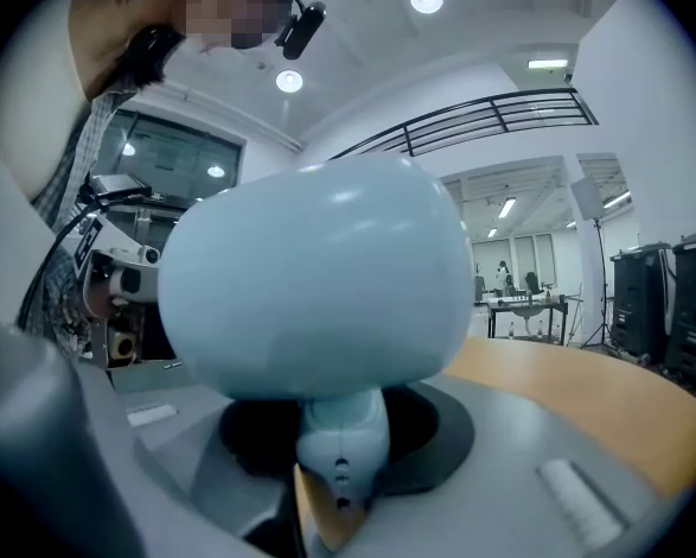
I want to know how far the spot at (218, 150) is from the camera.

About 109.1 in from the camera.

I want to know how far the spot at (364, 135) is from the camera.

About 102.4 in from the camera.

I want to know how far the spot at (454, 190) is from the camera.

About 96.0 in from the camera.

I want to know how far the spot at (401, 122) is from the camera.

About 86.4 in from the camera.

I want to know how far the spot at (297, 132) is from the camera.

About 130.0 in from the camera.

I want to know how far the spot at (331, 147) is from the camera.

About 120.5 in from the camera.

